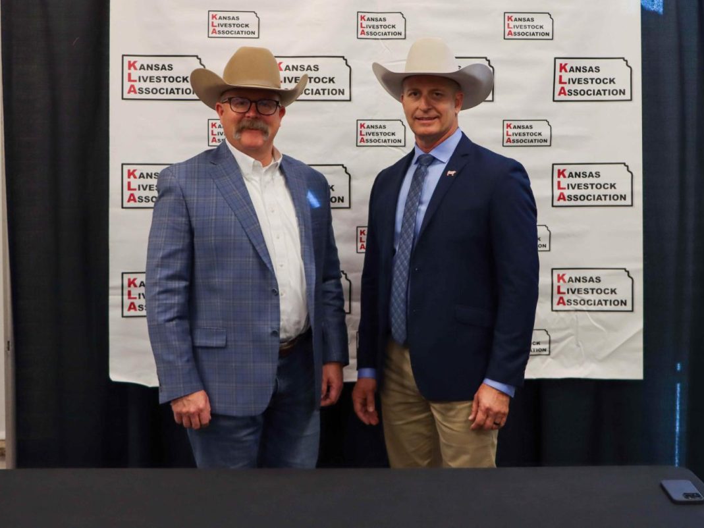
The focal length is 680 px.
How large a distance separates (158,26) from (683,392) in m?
2.33

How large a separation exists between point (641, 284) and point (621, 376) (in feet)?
1.13

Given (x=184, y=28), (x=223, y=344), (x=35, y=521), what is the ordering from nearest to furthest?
1. (x=35, y=521)
2. (x=223, y=344)
3. (x=184, y=28)

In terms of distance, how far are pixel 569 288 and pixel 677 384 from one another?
56 cm

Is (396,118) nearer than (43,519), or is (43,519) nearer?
(43,519)

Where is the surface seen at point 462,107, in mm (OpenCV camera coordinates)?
(338, -478, 2082)

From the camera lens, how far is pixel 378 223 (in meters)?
2.04

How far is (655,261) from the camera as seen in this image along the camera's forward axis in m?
2.49

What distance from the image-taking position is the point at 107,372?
254 centimetres

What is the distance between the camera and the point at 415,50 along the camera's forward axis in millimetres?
1975

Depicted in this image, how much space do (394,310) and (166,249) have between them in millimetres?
647

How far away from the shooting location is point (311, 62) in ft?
8.04

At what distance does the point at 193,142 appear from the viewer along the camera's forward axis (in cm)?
245

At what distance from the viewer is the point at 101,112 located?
8.19 ft

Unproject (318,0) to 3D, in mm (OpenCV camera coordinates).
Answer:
(-119, -936, 2437)

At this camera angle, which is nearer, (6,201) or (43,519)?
(43,519)

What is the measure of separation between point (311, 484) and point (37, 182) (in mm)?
1769

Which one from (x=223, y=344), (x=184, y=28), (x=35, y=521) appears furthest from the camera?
(x=184, y=28)

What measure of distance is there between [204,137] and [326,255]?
73cm

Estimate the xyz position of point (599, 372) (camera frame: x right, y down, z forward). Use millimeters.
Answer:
(906, 399, 2482)

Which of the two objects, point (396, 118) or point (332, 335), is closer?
point (332, 335)

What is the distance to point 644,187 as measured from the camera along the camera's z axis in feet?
8.16

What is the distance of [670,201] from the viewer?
8.14 feet
